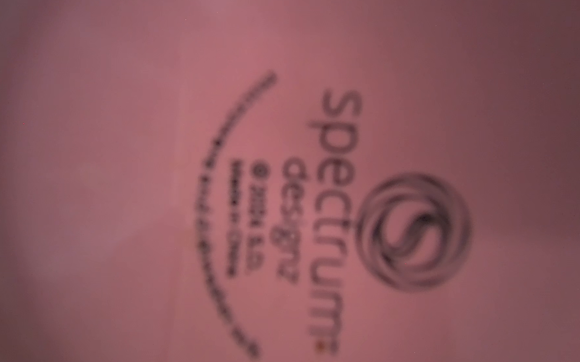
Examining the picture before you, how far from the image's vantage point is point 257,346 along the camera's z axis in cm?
5.7

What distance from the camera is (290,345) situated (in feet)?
0.13

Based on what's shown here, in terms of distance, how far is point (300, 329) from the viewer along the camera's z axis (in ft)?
0.12

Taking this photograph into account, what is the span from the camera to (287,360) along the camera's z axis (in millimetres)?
48

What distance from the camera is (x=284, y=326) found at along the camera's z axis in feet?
0.14

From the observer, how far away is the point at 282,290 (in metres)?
0.06
